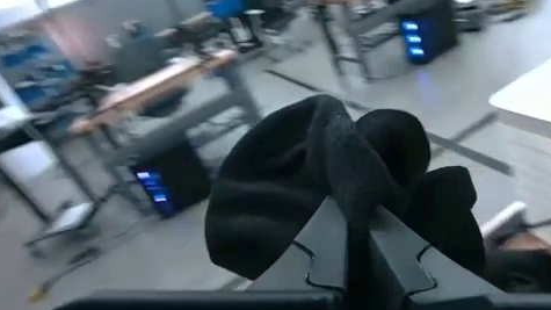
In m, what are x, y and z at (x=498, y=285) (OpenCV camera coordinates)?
(0.194, 0.114, 0.308)

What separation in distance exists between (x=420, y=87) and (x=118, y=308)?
3.20 meters

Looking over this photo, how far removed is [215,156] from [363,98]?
135.7 centimetres

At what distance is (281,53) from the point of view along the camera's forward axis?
4847mm

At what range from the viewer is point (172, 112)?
2830mm

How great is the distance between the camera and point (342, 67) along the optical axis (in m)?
3.97

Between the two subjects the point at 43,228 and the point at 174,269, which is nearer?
the point at 174,269

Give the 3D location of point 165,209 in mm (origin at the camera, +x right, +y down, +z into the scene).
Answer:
(-821, 411, 2931)

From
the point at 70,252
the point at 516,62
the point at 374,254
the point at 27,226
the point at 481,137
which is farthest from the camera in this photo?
the point at 27,226

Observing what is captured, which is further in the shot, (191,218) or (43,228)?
(43,228)

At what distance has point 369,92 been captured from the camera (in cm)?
323.9

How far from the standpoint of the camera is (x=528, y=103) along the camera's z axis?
17.52 inches

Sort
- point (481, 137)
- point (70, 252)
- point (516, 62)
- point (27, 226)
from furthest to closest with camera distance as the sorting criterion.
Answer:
point (27, 226)
point (70, 252)
point (516, 62)
point (481, 137)

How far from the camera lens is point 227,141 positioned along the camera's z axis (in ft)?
10.89

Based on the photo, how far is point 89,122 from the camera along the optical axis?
2399 millimetres

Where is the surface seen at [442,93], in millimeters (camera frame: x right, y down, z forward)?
(1266, -467, 2727)

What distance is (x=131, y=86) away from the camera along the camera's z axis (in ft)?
8.42

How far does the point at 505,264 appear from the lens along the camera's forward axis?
31.2 cm

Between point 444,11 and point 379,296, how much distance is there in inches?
137.16

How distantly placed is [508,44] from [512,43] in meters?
0.03

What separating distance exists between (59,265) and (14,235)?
1.33 m

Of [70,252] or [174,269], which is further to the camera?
[70,252]

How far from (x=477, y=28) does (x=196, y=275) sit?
3252mm
